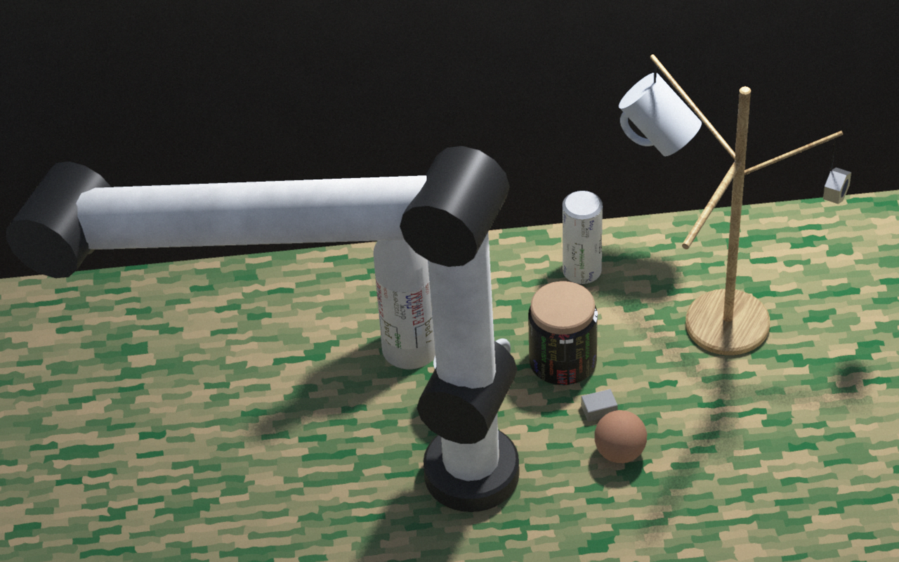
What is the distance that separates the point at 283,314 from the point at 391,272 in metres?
0.264

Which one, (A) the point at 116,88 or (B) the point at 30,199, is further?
(A) the point at 116,88

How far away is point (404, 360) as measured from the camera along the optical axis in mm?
3002

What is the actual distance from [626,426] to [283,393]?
1.523 ft

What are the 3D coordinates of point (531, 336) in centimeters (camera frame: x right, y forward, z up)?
(10.6, 295.0, -7.2)

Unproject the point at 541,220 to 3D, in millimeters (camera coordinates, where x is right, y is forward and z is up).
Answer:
(148, 3674, 97)

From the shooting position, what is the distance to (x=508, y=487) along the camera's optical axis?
2844 mm

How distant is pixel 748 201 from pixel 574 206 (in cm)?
74.0

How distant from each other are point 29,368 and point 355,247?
0.478 m

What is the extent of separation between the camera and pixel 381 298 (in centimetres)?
293.9

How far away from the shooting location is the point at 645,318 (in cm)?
306.0

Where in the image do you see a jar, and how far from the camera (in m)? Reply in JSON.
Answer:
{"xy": [562, 333], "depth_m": 2.908}

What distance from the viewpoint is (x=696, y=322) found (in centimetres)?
303.3

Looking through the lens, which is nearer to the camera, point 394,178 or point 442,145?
point 394,178

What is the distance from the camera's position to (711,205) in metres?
2.758

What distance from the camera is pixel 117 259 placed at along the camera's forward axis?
3642 mm

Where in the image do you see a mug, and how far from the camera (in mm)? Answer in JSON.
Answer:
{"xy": [658, 116], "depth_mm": 2929}

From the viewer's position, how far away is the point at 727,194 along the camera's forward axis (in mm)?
3672
